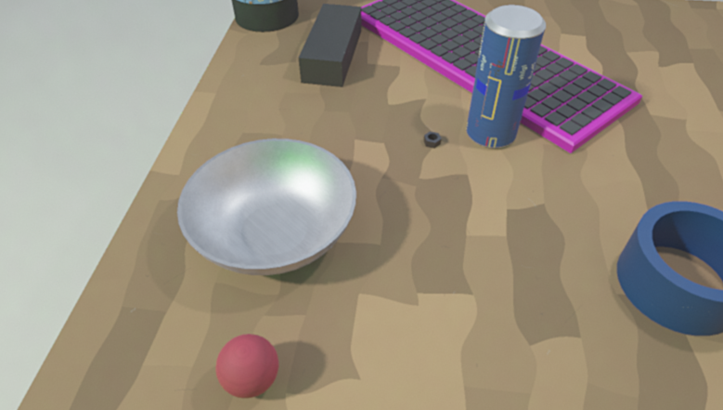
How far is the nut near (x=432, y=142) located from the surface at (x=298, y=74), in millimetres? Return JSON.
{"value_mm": 200}
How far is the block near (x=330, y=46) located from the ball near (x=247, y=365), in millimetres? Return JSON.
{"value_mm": 400}
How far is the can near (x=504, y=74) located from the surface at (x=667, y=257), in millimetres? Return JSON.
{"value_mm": 213}
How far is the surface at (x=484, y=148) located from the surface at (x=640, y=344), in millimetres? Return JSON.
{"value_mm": 238}
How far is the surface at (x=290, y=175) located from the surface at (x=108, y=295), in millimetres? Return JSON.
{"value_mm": 185}
